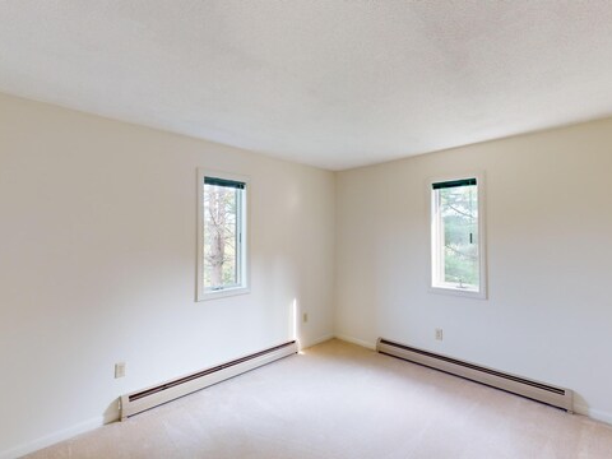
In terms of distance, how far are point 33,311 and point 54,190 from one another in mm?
829

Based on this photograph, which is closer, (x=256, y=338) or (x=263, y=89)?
(x=263, y=89)

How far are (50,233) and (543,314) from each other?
12.8ft

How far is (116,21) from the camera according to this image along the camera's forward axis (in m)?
1.42

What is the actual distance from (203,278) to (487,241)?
278cm

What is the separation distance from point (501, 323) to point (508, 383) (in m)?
0.52

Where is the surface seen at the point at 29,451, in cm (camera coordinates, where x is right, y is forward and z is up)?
(-179, 218, -145)

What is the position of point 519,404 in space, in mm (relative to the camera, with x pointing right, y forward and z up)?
(1803, 2589, -1474)

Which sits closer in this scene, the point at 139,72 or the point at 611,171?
the point at 139,72

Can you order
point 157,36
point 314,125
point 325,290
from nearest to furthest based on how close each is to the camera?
point 157,36 → point 314,125 → point 325,290

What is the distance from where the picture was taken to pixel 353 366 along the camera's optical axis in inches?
136

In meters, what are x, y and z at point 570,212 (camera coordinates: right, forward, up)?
(2.19, 2.52, 0.14)

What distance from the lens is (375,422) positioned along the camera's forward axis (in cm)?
243

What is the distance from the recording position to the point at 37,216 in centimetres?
227

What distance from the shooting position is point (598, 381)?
2371 mm

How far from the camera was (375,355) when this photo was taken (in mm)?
3779

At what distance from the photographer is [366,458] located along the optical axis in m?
2.04

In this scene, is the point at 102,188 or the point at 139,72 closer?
the point at 139,72

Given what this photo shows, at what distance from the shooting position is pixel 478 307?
3069 mm

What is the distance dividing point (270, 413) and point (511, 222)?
2691 mm

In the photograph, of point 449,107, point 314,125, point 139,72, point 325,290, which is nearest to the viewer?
point 139,72

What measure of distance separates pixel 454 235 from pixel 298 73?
245 centimetres

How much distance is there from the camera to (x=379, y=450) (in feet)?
6.90
